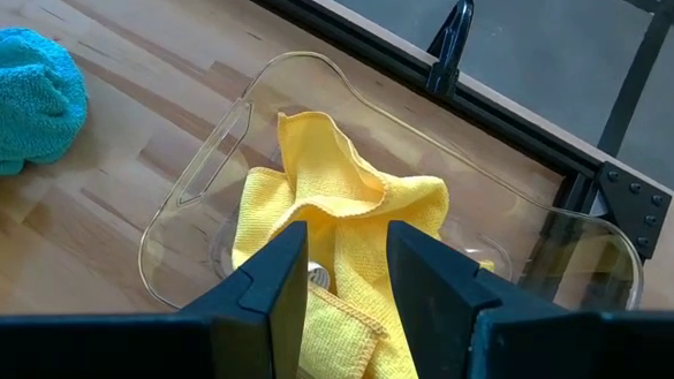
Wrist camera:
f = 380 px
Q: Scanning this image left to right, as in English, would you reach the blue towel at (x=13, y=80) after or before the centre?
A: before
Q: On a centred gripper, which side is a bumper pad against the blue towel at (x=13, y=80) least needed, left or right?
A: right
